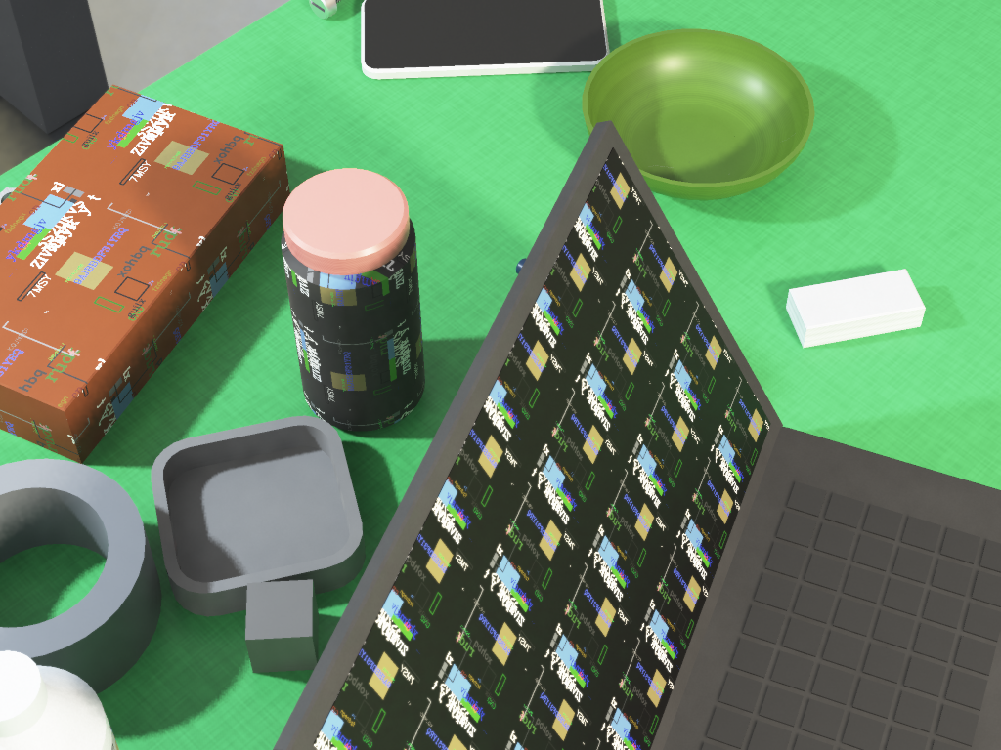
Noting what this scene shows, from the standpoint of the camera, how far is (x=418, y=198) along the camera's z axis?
1.01 meters

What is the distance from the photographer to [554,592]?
72.0cm

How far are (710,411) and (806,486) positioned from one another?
0.238 feet

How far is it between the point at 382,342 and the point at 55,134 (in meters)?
1.61

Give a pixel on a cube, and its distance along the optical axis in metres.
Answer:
(282,626), 0.800 metres

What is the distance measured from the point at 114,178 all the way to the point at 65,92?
1427mm

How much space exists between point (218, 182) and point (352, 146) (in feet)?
0.36

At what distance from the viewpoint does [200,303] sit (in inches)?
37.52

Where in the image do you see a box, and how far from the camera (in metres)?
[120, 258], 0.923 metres

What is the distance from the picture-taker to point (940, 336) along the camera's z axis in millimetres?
944

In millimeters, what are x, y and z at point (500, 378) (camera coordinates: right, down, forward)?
(0, 1, 700)

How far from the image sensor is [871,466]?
876 mm

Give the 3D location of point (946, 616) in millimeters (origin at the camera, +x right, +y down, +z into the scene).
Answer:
(208, 113, 821)

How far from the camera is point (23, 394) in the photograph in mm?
867

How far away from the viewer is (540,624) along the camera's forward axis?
0.71 m

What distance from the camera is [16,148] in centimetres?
232.3

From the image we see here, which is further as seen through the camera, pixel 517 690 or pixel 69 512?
pixel 69 512

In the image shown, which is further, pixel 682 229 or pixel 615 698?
pixel 682 229

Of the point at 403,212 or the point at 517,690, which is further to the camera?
the point at 403,212
